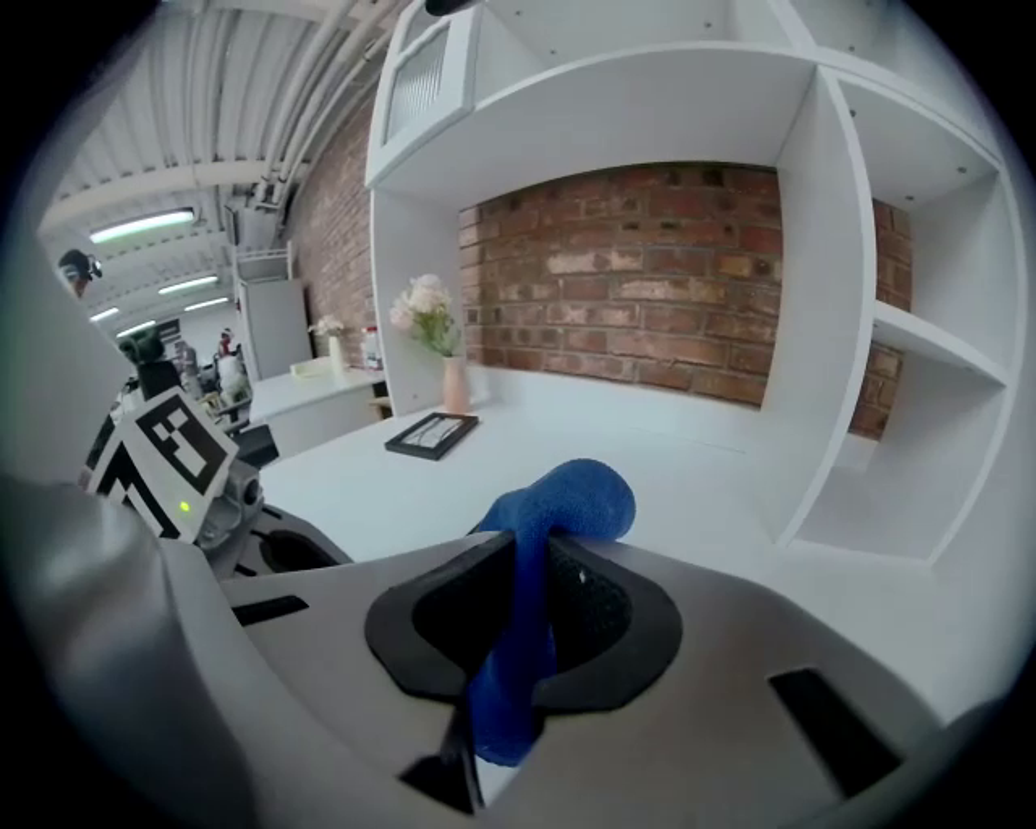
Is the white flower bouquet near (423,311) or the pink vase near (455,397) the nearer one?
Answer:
The white flower bouquet
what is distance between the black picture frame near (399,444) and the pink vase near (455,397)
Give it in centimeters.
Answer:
17.3 cm
